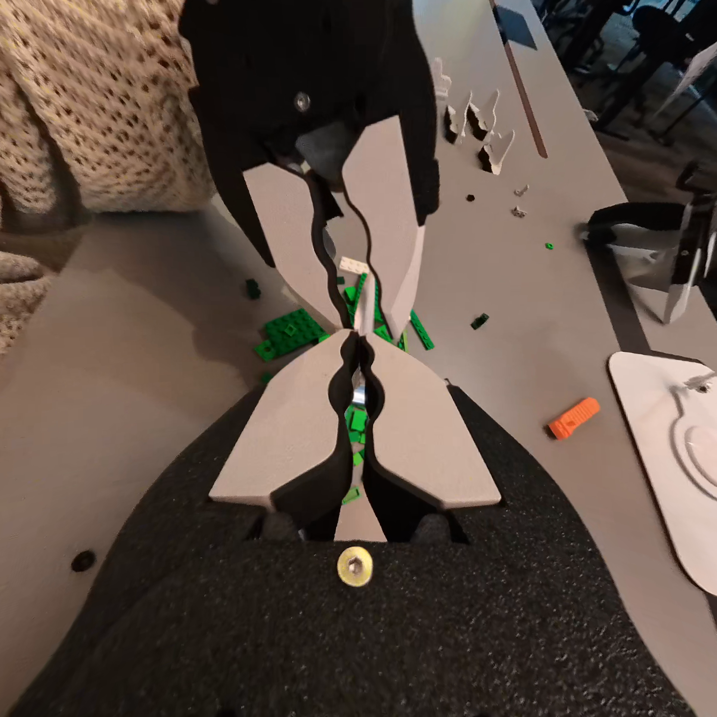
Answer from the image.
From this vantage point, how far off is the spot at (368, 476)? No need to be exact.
8 centimeters.
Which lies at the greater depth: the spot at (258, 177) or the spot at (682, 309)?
The spot at (682, 309), I'd say.
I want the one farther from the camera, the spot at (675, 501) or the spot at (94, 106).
the spot at (675, 501)
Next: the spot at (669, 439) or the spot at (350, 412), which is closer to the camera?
the spot at (350, 412)
